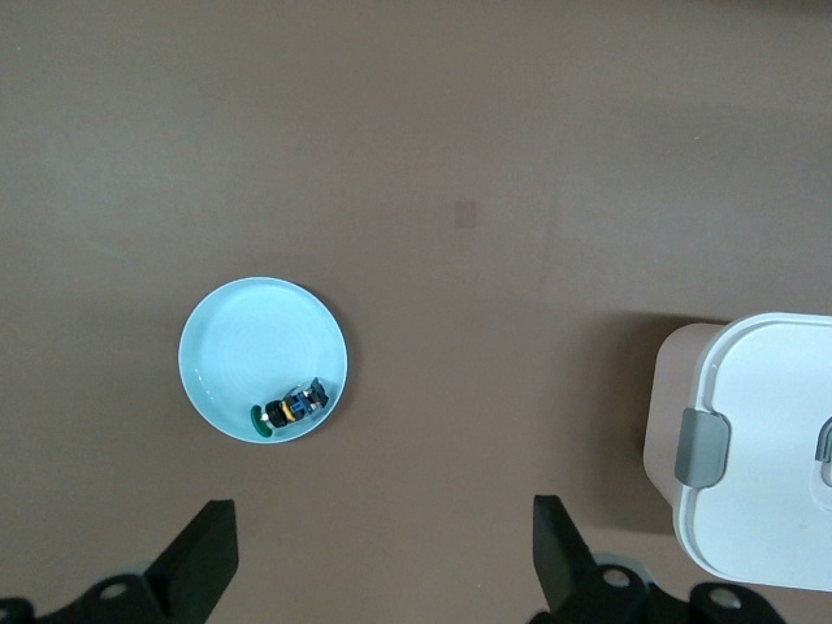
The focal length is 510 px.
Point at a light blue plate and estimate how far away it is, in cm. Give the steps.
Position in the image: (229, 342)
Edges: (225, 284), (300, 435)
Size in the image = sqrt((300 - 225)^2 + (435 - 284)^2) = 169 px
Real size ≈ 18.5 cm
Distance = focal length * real size / size in the image = 510 * 18.5 / 169 = 55.8 cm
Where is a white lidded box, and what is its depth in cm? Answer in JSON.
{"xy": [766, 455], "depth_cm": 41.8}
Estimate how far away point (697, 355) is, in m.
0.438
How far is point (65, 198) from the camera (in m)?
0.551
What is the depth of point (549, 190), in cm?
54.7
